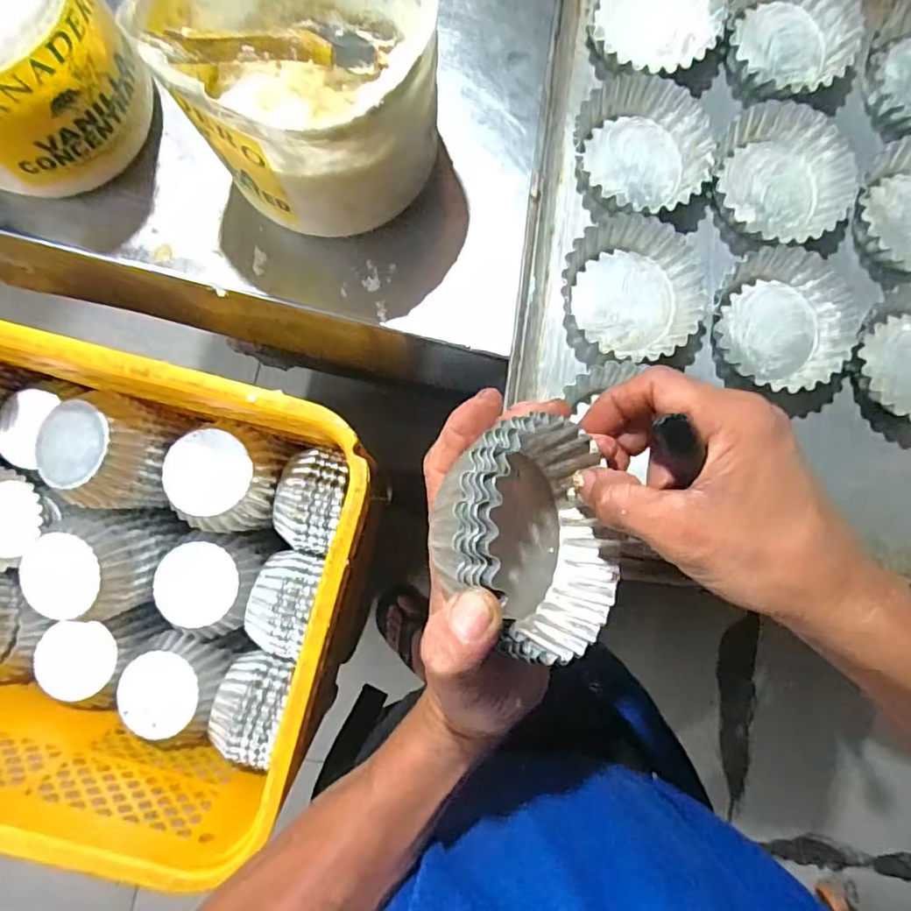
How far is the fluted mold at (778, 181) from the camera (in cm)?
42.0
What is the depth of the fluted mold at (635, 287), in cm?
40.1
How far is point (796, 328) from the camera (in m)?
0.392
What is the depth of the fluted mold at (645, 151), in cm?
41.1
